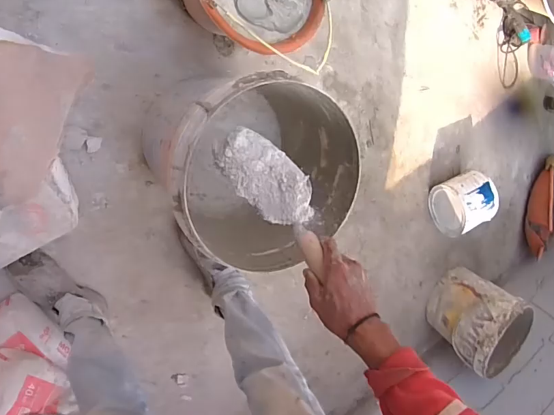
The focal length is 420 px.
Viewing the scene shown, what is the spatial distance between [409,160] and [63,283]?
1.048 meters

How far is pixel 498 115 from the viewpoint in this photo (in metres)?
1.434

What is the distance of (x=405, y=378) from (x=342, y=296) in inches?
5.20

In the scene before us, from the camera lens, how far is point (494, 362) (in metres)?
1.437

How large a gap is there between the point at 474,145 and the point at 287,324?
3.101ft

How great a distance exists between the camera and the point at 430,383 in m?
0.444

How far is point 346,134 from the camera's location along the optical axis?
675 millimetres

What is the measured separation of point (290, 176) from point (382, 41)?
0.691 m

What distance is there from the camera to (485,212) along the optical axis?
1.272 meters

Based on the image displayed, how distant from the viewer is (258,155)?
60.6 cm

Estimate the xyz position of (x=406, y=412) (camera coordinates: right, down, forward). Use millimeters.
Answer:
(162, 228, 431)

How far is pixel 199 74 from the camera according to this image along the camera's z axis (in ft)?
2.839

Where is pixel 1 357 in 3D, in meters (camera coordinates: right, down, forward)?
(-0.568, 0.316, 0.700)

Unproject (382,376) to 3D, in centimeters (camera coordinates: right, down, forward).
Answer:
(13.5, 19.6, 46.6)

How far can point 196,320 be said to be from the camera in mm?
1081

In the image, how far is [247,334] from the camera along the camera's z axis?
2.538 feet

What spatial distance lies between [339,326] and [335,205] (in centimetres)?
26.1

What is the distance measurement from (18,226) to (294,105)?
1.849ft
